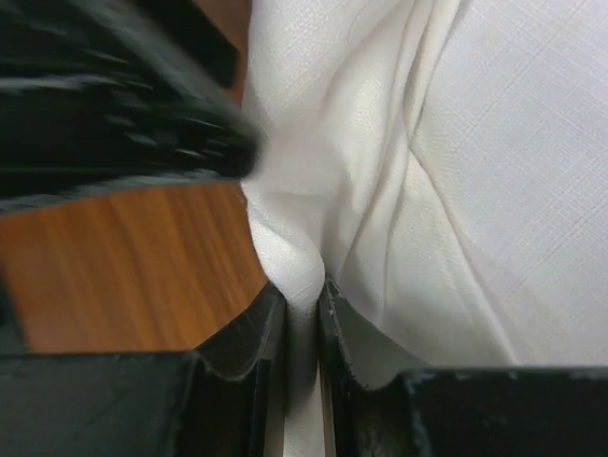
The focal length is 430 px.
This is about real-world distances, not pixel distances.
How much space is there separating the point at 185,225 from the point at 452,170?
0.394 ft

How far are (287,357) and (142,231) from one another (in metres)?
0.12

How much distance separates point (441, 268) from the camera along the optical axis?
0.13 meters

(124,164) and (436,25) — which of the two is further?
(436,25)

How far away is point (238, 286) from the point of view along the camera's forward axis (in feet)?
0.59

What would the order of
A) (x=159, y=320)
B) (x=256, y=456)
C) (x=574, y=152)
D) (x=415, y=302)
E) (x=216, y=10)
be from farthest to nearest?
(x=159, y=320)
(x=216, y=10)
(x=415, y=302)
(x=574, y=152)
(x=256, y=456)

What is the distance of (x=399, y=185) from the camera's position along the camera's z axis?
4.97 inches

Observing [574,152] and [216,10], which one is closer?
[574,152]

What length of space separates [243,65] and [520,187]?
0.11 metres

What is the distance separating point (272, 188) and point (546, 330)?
0.09m

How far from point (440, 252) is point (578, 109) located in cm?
5.2

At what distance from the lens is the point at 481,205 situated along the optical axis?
122 mm

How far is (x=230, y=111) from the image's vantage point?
3.51 inches

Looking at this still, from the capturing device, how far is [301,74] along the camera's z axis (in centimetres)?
11.7

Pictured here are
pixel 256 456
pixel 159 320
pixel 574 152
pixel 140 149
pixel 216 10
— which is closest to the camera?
pixel 256 456

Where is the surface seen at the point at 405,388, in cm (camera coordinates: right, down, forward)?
(0.8, 1.3, 3.5)

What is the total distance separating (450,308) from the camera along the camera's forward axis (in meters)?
0.13

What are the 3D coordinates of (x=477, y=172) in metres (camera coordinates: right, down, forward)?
(0.050, -0.016, 0.121)

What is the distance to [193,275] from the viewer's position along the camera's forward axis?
0.641 ft

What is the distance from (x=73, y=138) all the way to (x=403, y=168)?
8.6cm

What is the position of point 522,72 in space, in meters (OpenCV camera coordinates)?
(0.058, -0.041, 0.111)

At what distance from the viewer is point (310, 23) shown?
4.42 inches

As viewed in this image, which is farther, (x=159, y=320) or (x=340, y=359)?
(x=159, y=320)
